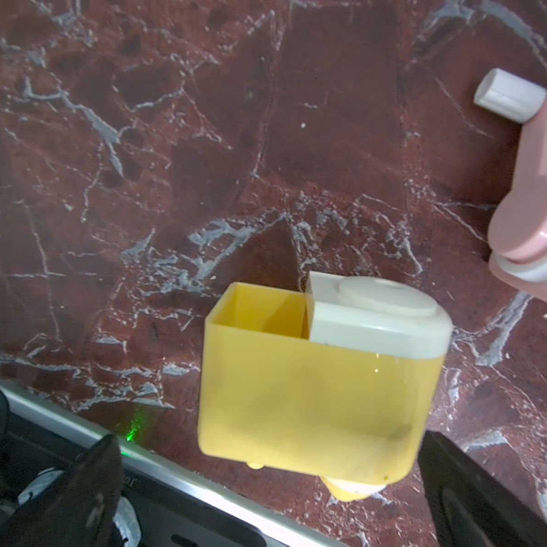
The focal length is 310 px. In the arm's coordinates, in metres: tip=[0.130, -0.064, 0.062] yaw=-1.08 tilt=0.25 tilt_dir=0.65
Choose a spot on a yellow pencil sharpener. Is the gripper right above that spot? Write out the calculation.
Yellow pencil sharpener: at (322, 365)
Spot straight below the gripper: (273, 426)
Error right in the image ≈ 0.016 m
Error up in the image ≈ 0.021 m
Image right, in the arm's axes = (cos(yaw), sin(yaw)) = (cos(-1.08), sin(-1.08)) = (0.471, -0.882)
Image up, in the arm's axes = (-sin(yaw), cos(yaw)) = (0.882, 0.471)
Move = error right * image right + error up * image up = 0.016 * (0.471, -0.882) + 0.021 * (0.882, 0.471) = (0.026, -0.004) m
Target = tip + move = (0.130, -0.064) + (0.026, -0.004) = (0.156, -0.068) m
Distance to move = sqrt(0.026^2 + (-0.004)^2) = 0.026 m
Lined up (within 0.02 m)? 0.026 >= 0.02, so no
